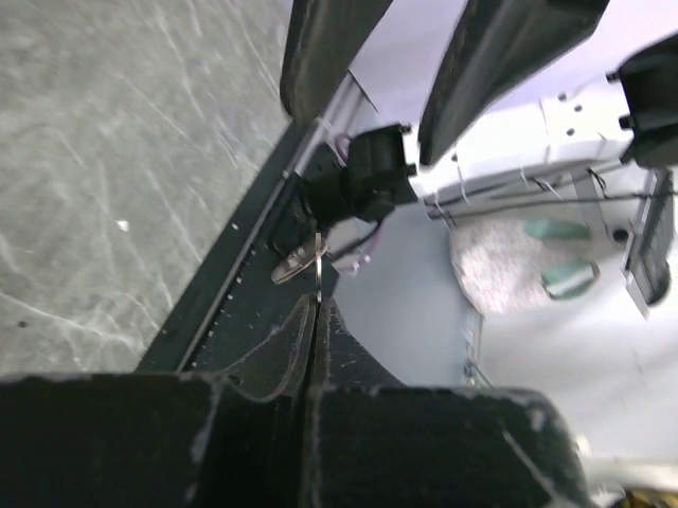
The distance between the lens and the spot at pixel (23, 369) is 10.3 inches.
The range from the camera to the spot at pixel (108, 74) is 13.8 inches.
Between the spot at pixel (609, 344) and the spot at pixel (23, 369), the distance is 43.9 inches.
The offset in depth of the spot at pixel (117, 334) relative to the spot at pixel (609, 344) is -26.2 inches.
